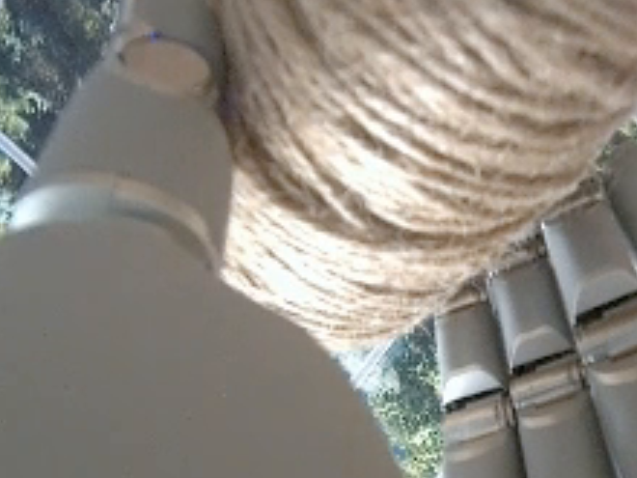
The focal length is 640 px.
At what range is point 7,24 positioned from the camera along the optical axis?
28.16 inches

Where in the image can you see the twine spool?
(467, 30)

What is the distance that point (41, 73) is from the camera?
70.7 cm

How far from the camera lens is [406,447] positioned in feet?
1.974

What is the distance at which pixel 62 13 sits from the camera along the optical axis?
69.4 centimetres
